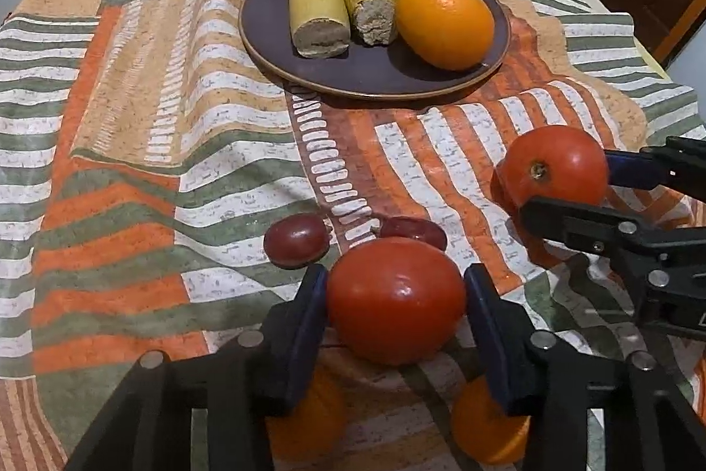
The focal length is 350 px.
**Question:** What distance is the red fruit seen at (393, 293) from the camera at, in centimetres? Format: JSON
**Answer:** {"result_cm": 9.9}

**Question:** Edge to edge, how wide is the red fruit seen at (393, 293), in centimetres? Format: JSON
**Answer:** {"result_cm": 4.4}

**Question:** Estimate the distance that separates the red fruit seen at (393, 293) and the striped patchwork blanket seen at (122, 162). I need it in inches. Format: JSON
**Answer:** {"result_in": 6.3}

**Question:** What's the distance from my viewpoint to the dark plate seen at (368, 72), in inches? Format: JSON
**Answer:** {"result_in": 7.7}

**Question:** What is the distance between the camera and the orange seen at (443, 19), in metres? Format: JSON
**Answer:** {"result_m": 0.174}

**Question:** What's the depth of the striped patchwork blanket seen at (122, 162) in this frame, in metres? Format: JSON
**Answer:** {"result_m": 0.144}

